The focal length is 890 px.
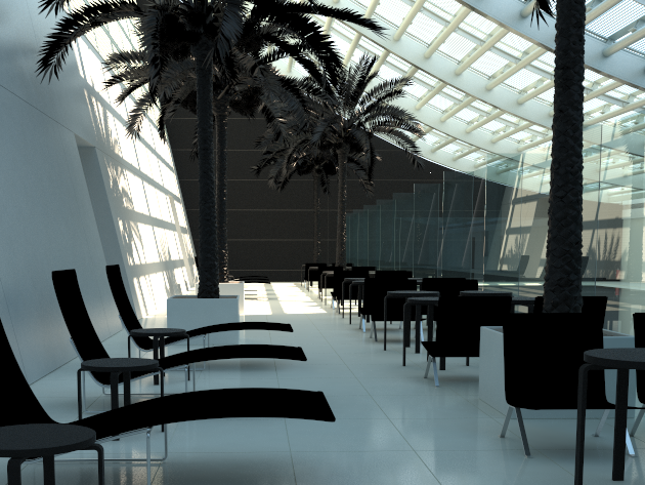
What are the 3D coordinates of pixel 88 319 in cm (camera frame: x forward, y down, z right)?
(789, 68, -209)

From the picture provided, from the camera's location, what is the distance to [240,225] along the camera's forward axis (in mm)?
37617

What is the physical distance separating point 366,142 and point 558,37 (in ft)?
56.1

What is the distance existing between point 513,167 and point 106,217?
7.75m

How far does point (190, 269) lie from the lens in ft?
108

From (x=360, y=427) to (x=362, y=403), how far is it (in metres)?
1.04

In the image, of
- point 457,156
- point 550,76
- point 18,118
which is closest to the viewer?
point 18,118

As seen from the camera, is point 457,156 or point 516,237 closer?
point 516,237

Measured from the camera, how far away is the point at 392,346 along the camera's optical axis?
40.5ft

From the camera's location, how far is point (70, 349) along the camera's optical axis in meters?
10.6

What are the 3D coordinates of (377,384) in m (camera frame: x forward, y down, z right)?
(8.79, 1.40, 0.55)

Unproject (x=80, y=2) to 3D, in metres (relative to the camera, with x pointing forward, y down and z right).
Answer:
(19.60, -5.02, -5.14)

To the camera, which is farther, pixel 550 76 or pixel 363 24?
pixel 550 76

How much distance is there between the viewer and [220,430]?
6441 mm

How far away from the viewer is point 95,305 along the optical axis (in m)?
12.9

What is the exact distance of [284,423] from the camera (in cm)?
669

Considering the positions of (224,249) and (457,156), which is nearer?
(224,249)

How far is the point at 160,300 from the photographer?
68.8 feet

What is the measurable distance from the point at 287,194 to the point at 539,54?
17995 millimetres

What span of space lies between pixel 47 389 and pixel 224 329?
85.1 inches

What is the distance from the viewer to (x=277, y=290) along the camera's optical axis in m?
29.5

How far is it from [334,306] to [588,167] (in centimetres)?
1078

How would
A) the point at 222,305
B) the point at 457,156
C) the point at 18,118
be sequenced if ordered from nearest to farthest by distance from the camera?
the point at 18,118 → the point at 222,305 → the point at 457,156
